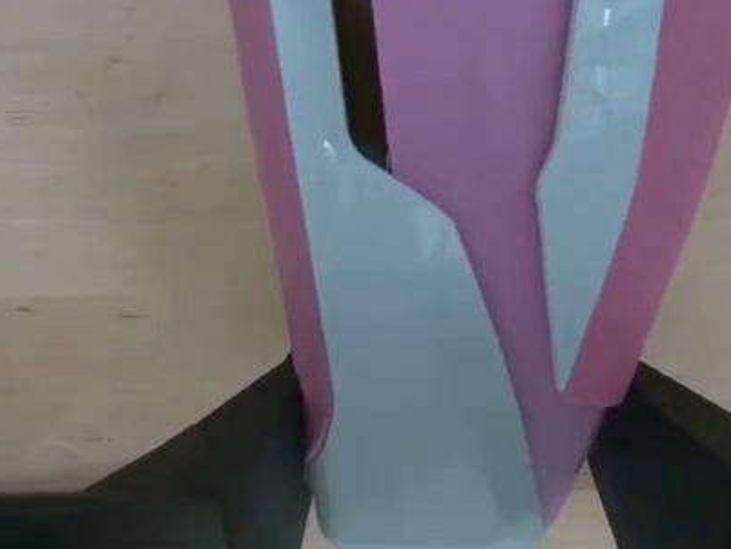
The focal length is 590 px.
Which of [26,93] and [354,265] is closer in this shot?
[354,265]

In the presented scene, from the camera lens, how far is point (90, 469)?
131 mm

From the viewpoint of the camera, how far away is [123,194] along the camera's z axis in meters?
0.111

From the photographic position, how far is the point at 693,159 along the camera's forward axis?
7.1 cm

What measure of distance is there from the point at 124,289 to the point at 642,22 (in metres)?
0.099

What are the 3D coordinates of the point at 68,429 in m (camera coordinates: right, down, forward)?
(-0.063, 0.033, 0.128)

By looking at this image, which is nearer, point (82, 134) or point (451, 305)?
point (451, 305)

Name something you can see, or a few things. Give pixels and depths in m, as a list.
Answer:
- pink stapler (474,214): 0.074 m

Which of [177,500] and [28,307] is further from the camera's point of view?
[28,307]

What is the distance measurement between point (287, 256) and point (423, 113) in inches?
1.02

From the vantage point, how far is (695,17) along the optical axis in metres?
0.066

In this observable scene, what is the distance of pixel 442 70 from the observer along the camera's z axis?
69 mm

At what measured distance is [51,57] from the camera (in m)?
0.103

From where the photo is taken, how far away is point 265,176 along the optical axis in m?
0.077

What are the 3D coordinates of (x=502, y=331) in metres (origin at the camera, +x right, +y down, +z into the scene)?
(0.019, 0.008, 0.079)

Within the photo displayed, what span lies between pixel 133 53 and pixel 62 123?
0.060 ft

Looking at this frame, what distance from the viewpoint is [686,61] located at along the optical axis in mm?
68

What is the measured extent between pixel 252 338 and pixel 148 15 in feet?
0.200
